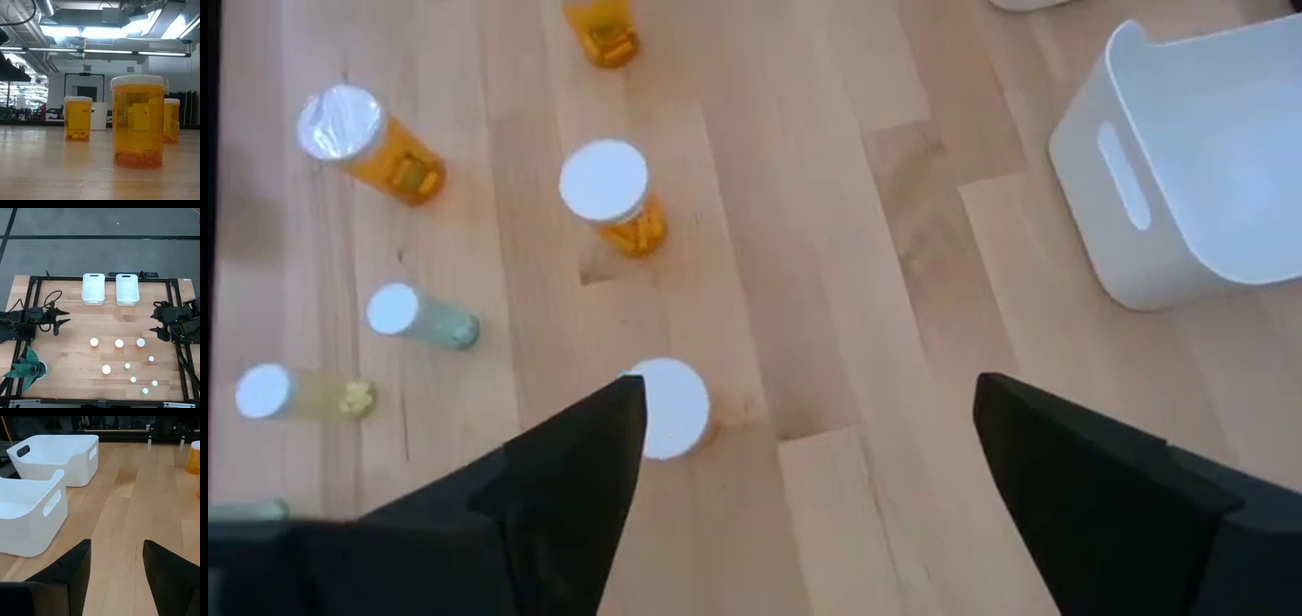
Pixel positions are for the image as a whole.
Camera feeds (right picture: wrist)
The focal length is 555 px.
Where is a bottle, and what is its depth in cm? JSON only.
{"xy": [665, 407], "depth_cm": 24.9}
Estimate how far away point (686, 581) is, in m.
0.289
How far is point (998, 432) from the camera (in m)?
0.096
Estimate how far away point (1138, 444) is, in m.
0.076
